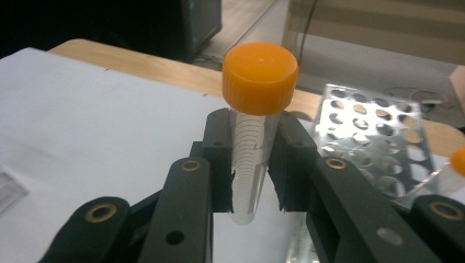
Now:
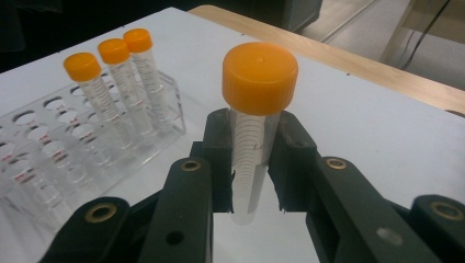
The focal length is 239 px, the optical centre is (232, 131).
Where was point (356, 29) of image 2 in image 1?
[258, 34]
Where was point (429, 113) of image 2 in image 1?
hidden
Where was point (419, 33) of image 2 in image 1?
[301, 34]
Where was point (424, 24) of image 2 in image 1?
[303, 26]
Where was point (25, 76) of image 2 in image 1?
out of view
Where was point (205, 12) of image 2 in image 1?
[70, 48]
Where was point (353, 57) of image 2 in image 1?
[217, 74]
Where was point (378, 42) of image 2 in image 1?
[278, 43]
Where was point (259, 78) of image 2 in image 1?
moved
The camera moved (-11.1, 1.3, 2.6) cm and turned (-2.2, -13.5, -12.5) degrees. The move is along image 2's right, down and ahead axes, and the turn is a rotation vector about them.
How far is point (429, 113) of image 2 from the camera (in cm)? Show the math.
Same point in image 1: hidden, so can't triangulate
Estimated depth ≈ 30.0 cm
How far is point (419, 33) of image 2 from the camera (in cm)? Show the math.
Same point in image 1: (301, 34)
Lens distortion: small
Corrected for the turn = (301, 34) rotated by (2.2, 13.5, 12.5) degrees = (393, 37)
Shift in x = 393 − 419 = -26 px
Pixels from centre = 393 − 232 = 161 px
Depth = (focal length × move right − pixels from centre × move ahead) ÷ shift = (239 × (-11.1) − 161 × 2.6) ÷ (-26) = (-2652.9 − 418.6) ÷ (-26) = -3071.5 ÷ (-26) = 118.1 cm
